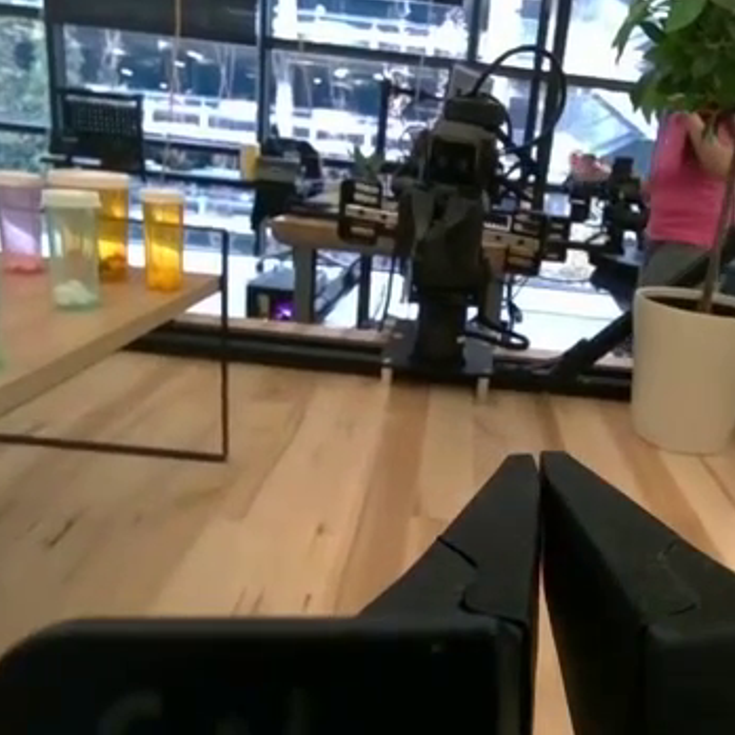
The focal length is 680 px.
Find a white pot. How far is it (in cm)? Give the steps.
Position in the image: (698, 348)
Endpoints: (683, 450), (705, 313)
Apparent size = sqrt((705 - 683)**2 + (450 - 313)**2) = 139 px
True size ~ 13.0 cm
Depth = focal length * true size / apparent size = 680 * 13.0 / 139 = 63.6 cm
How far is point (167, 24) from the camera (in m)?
4.01
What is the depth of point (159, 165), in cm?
419.2
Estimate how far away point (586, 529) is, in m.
0.08
